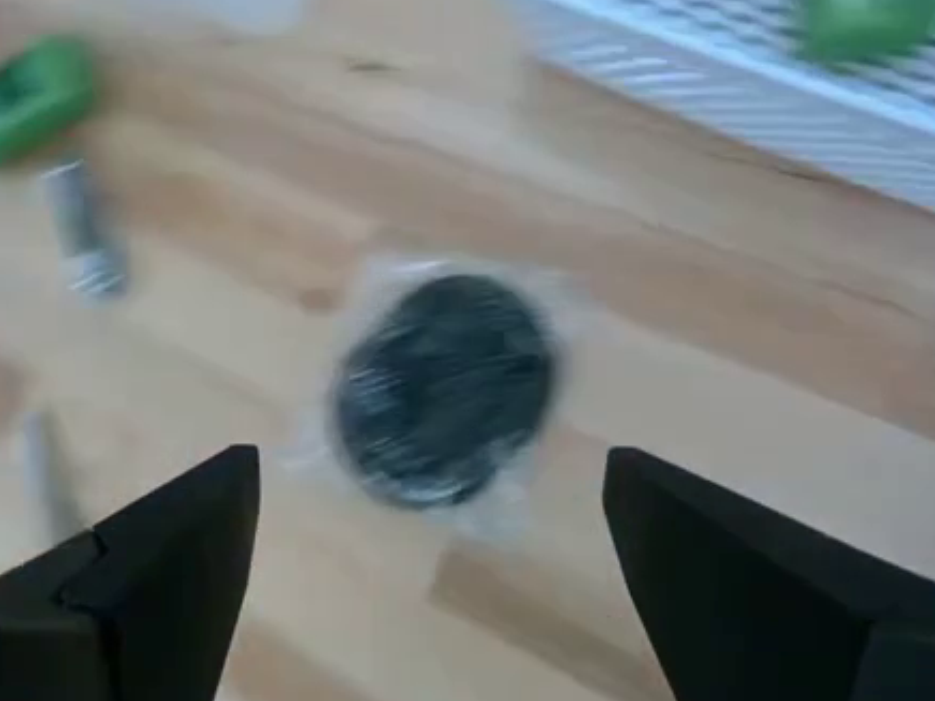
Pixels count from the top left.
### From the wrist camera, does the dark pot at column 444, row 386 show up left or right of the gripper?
right

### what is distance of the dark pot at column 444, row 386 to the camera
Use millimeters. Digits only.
275

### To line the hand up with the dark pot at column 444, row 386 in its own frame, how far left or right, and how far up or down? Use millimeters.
21 to the right, then 52 down

